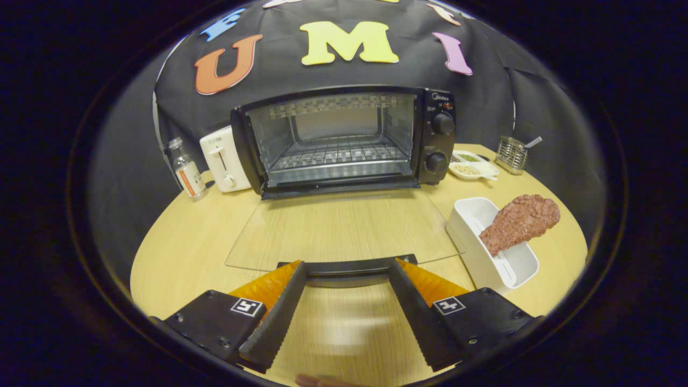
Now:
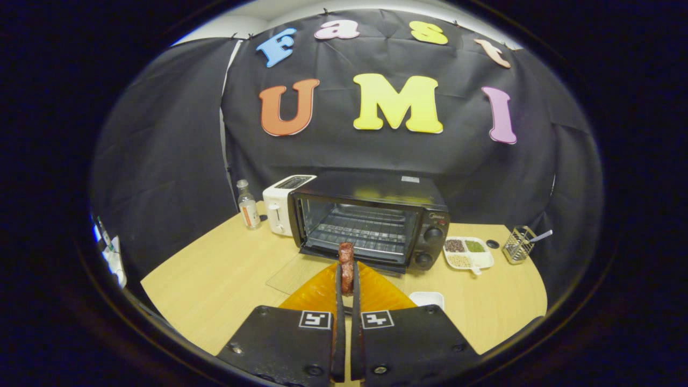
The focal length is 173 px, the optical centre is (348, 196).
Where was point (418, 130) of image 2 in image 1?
[374, 60]
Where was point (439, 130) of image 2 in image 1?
[395, 60]
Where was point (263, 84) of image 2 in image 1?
[200, 54]
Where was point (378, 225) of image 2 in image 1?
[356, 145]
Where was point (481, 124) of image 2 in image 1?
[436, 57]
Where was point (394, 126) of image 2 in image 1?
[347, 58]
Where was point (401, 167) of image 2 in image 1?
hidden
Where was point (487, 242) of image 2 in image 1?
[477, 155]
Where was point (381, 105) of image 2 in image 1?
[331, 43]
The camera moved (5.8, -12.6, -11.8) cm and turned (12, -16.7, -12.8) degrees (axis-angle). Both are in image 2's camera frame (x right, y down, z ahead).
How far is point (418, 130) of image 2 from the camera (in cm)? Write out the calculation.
Match in image 1: (374, 60)
Lens distortion: too large to triangulate
Depth ≈ 57.9 cm
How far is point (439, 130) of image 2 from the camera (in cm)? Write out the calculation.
Match in image 1: (395, 60)
Lens distortion: too large to triangulate
Depth ≈ 55.4 cm
